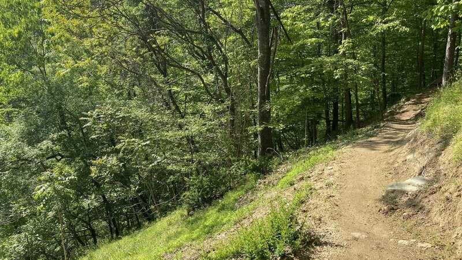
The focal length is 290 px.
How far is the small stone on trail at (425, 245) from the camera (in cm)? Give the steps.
Endpoints: (416, 245), (432, 246)
Physical size ≈ 20.6 cm
Size in pixels = sqrt((432 - 416)^2 + (246 - 245)^2) = 16 px
Depth = focal length * physical size / size in pixels = 290 * 20.6 / 16 = 373.4 cm
